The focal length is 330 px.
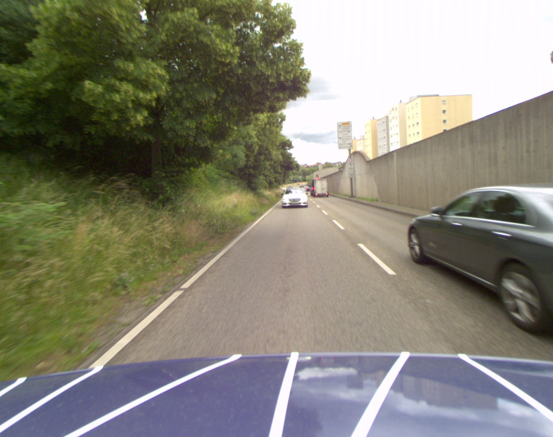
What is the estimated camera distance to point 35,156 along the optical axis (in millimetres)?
9341

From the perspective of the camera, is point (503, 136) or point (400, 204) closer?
point (503, 136)

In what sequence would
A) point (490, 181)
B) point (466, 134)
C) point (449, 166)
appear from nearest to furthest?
point (490, 181) < point (466, 134) < point (449, 166)

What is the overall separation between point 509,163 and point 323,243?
5.46m

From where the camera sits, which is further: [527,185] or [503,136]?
[503,136]

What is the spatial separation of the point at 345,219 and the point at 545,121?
8814 mm

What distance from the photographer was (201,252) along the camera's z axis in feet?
28.1

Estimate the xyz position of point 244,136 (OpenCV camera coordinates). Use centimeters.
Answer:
(-225, -583, 2293)

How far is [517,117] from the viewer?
7831 mm

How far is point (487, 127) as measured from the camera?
9.13 meters

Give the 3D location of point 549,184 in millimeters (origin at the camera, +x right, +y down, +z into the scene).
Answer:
(6242, -781, 7051)

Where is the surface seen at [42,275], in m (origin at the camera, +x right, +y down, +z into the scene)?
(-3.06, 0.73, 4.58)

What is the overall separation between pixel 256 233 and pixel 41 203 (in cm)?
679

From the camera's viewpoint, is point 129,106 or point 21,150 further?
point 21,150

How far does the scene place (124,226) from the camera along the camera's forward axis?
307 inches

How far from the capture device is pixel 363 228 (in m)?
11.9

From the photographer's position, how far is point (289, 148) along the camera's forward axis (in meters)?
48.4

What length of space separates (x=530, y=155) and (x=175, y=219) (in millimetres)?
9597

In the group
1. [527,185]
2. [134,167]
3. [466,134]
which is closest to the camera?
[527,185]

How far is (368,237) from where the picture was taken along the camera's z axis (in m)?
10.1

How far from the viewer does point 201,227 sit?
33.6 feet

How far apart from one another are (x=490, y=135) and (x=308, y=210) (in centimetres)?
1258

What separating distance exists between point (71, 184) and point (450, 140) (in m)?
12.2
